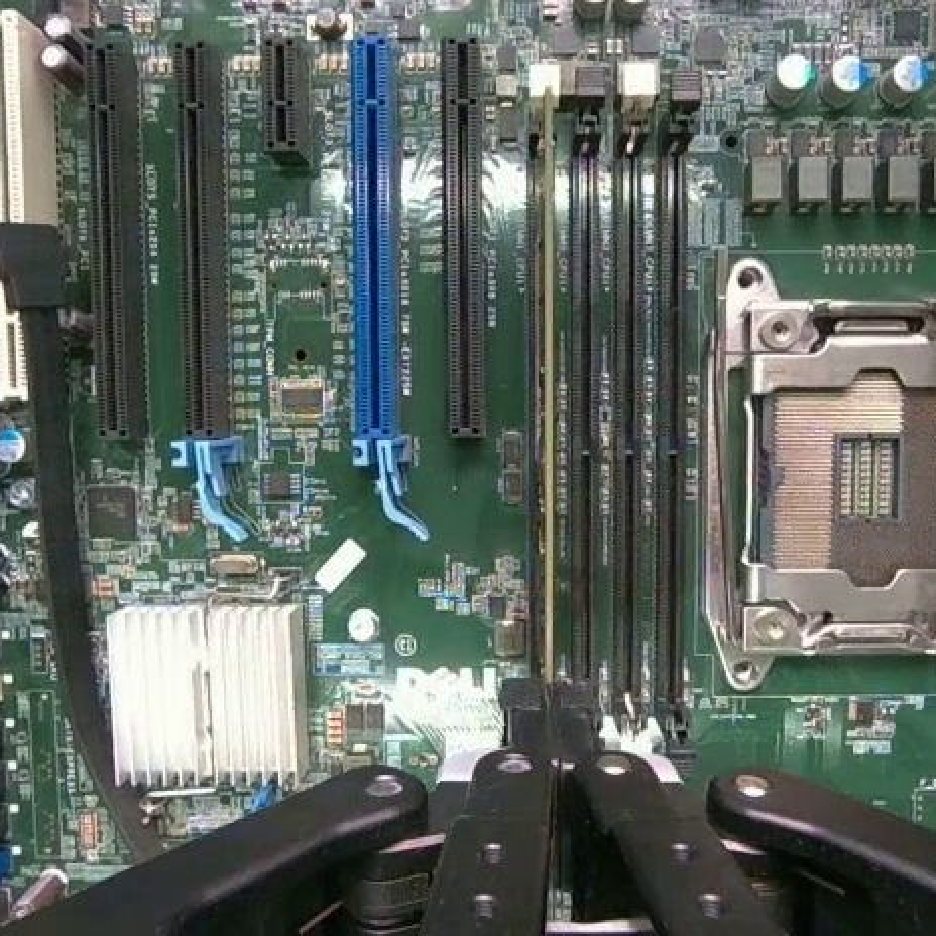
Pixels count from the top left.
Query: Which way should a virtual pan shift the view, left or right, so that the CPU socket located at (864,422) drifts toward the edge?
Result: left
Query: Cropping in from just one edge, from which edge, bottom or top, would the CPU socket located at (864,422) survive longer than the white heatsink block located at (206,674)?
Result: bottom
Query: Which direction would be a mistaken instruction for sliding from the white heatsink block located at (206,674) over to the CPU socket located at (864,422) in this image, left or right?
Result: left
